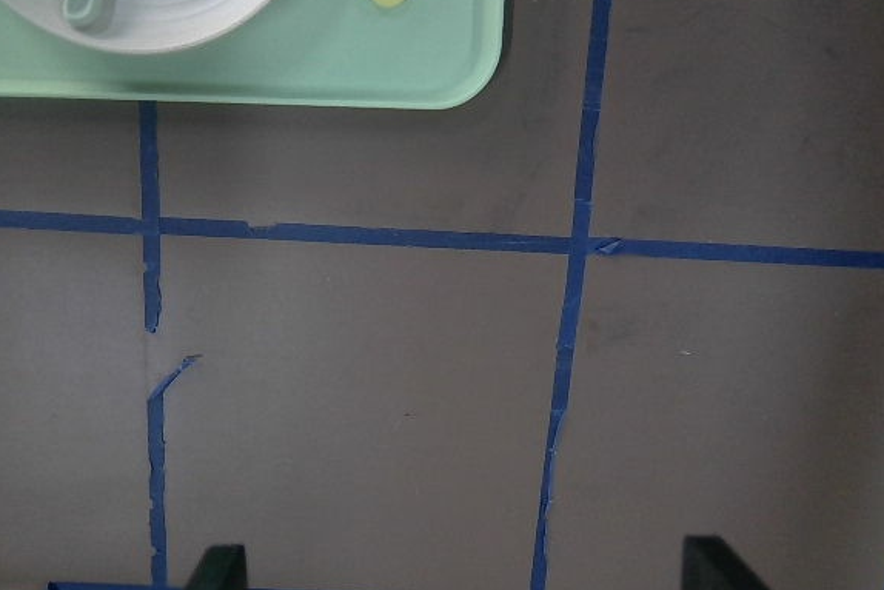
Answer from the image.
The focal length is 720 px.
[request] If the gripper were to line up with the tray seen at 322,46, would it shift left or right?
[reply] Left
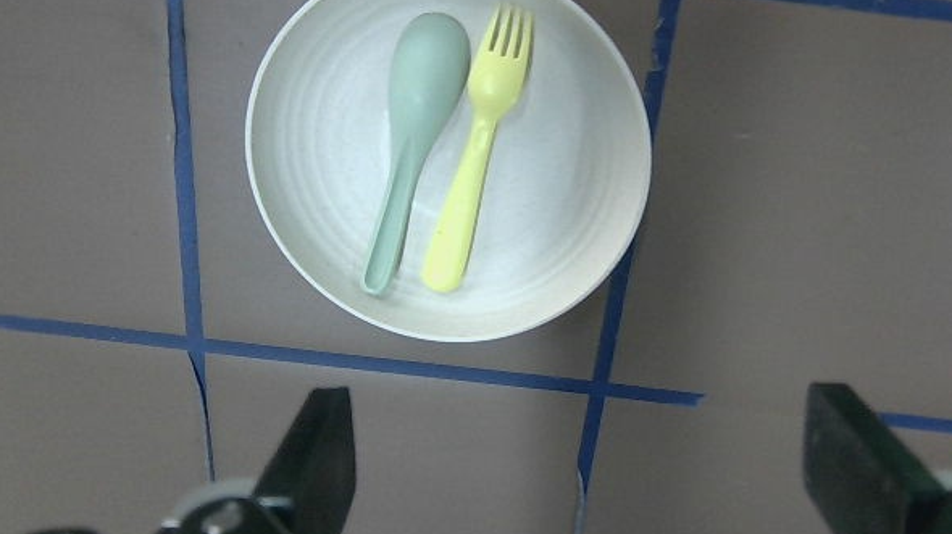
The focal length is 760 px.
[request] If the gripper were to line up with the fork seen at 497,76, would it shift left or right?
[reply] Left
